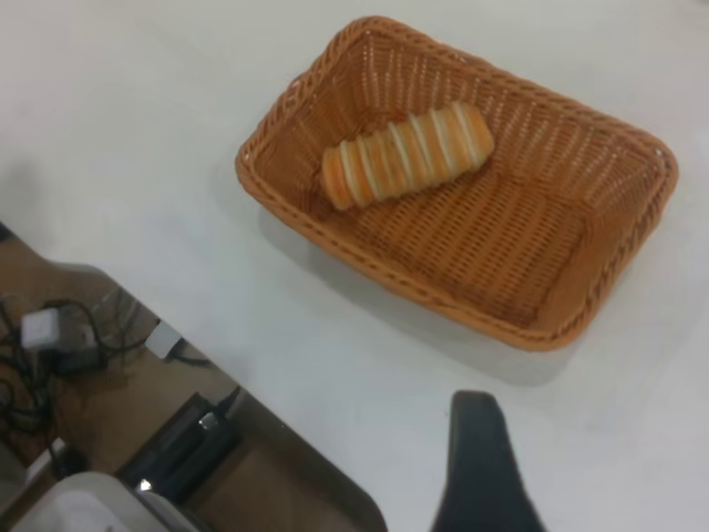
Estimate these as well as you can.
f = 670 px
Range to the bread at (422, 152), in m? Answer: 0.552 m
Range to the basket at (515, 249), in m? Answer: 0.557 m
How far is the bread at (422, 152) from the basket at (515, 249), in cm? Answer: 11.1 cm
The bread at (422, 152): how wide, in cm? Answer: 5.7 cm
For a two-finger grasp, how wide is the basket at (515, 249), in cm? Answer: 28.7 cm
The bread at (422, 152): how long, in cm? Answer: 14.4 cm
